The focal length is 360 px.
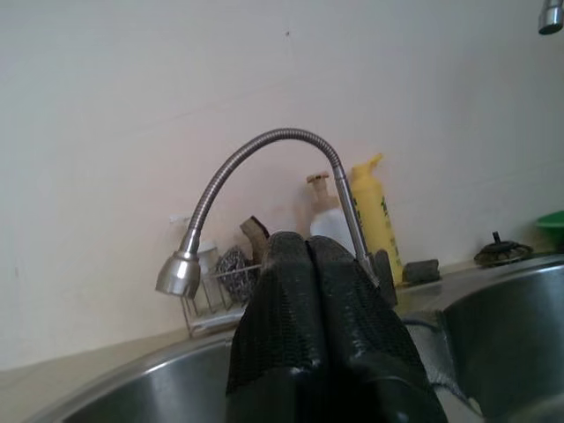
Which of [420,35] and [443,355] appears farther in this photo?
[420,35]

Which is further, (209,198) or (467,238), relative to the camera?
(467,238)

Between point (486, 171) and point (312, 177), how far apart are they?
0.885 ft

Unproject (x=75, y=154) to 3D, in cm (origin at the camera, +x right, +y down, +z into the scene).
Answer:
(-35.7, -9.5, 60.8)

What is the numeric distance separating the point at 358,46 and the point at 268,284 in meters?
0.577

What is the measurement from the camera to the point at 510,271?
46.6 centimetres

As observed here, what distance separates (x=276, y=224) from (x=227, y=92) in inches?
9.01

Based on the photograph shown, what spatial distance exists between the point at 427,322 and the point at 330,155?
0.726 feet

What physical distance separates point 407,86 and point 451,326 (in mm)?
357

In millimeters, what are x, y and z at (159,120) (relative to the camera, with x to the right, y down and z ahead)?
(-207, -149, 593)

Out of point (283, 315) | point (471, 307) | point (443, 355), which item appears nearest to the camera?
point (283, 315)

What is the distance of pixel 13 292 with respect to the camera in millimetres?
620

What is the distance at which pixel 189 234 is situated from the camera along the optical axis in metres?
0.355

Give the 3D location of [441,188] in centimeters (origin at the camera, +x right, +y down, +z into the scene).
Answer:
(24.0, -3.4, 55.1)

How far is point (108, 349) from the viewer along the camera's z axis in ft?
1.917

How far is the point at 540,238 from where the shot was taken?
51.0 centimetres

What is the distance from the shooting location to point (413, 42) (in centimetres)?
55.6

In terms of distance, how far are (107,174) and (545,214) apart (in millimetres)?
697

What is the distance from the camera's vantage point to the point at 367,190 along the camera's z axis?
1.705 ft

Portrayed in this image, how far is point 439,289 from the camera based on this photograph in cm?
47.5

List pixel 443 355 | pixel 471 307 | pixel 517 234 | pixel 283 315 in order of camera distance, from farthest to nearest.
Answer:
pixel 517 234
pixel 471 307
pixel 443 355
pixel 283 315

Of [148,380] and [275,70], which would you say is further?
[275,70]

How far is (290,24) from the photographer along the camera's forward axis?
57.6cm
